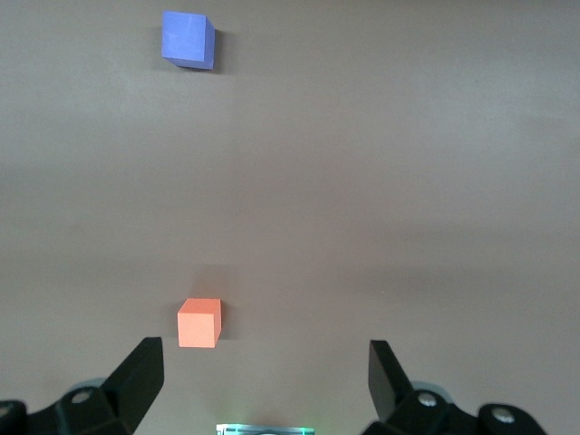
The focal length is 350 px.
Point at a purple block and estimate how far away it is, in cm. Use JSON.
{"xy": [188, 39], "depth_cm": 47.9}
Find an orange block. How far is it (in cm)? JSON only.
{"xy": [199, 323], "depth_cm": 58.1}
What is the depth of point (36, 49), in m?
0.54
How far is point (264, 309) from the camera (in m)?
0.64
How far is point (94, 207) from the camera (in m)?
0.59
